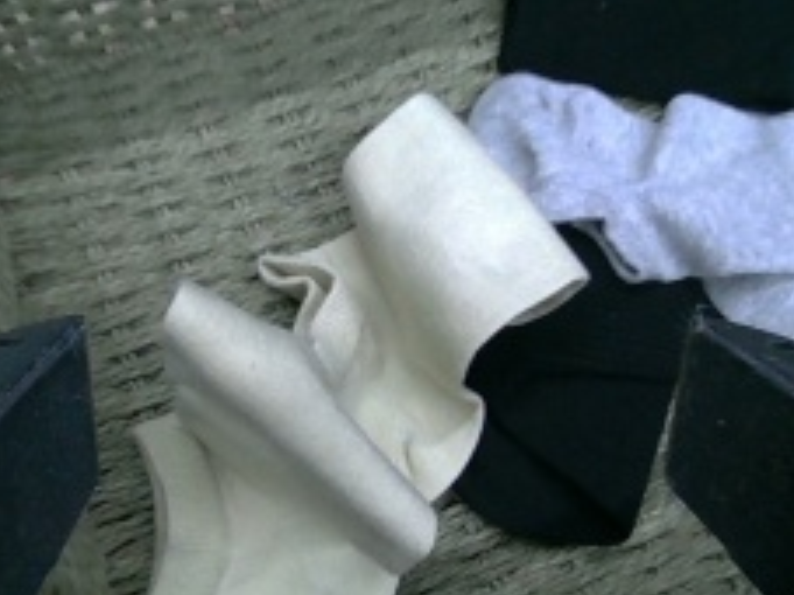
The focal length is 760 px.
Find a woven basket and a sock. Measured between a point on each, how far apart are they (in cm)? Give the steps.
Woven basket: pixel (96, 106), depth ~ 26.6 cm
Sock: pixel (295, 526), depth ~ 23.3 cm
Difference in the image plane ~ 15.7 cm
Depth difference = 26.6 - 23.3 = 3.3 cm
Straight-line distance = sqrt(difference in the image plane**2 + depth difference**2) = sqrt(15.7**2 + 3.3**2) = 16.0 cm
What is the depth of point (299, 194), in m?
0.26
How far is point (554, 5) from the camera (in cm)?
27.4
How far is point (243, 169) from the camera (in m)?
0.26
